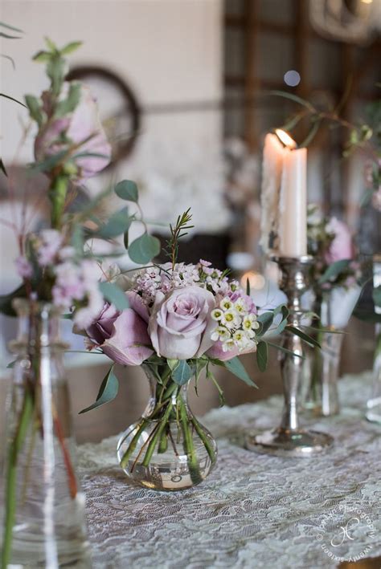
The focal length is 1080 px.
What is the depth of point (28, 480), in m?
0.72
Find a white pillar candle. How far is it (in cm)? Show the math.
Location: (270, 190)
Opposite edges: (267, 253), (273, 134)
Apparent size = sqrt((273 - 267)^2 + (253 - 134)^2) = 119 px
Physical size ≈ 11.1 cm
Depth = focal length * physical size / apparent size = 1080 * 11.1 / 119 = 100.7 cm
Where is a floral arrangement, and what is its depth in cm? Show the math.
Location: (178, 352)
Opposite edges: (146, 485), (190, 215)
Apparent size = sqrt((190 - 146)^2 + (485 - 215)^2) = 274 px
Physical size ≈ 21.7 cm
Depth = focal length * physical size / apparent size = 1080 * 21.7 / 274 = 85.5 cm
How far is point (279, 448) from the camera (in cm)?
99.4
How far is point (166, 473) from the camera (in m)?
0.87
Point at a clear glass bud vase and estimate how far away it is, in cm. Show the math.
Location: (167, 440)
Opposite edges: (162, 367), (170, 489)
Apparent size = sqrt((170 - 162)^2 + (489 - 367)^2) = 122 px
Physical size ≈ 9.9 cm
Depth = focal length * physical size / apparent size = 1080 * 9.9 / 122 = 87.6 cm
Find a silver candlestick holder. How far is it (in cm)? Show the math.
Location: (291, 374)
Opposite edges: (289, 456), (297, 257)
Apparent size = sqrt((297 - 289)^2 + (456 - 257)^2) = 199 px
Physical size ≈ 18.7 cm
Depth = focal length * physical size / apparent size = 1080 * 18.7 / 199 = 101.5 cm
